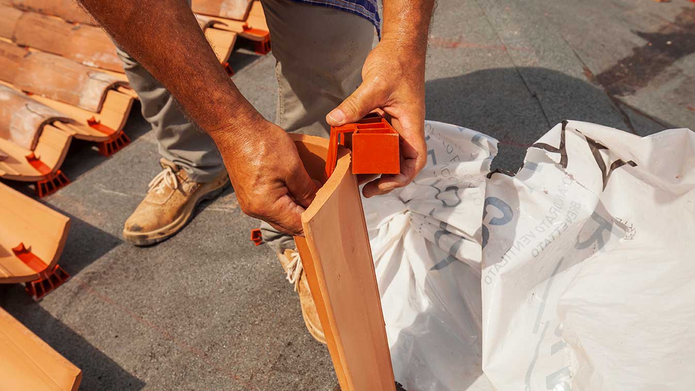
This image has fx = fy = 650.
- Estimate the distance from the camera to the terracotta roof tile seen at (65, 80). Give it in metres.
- Approx. 1.76 m.
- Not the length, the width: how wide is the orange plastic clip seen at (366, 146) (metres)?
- Approx. 0.08 m.
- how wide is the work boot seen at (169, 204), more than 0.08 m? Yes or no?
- Yes.
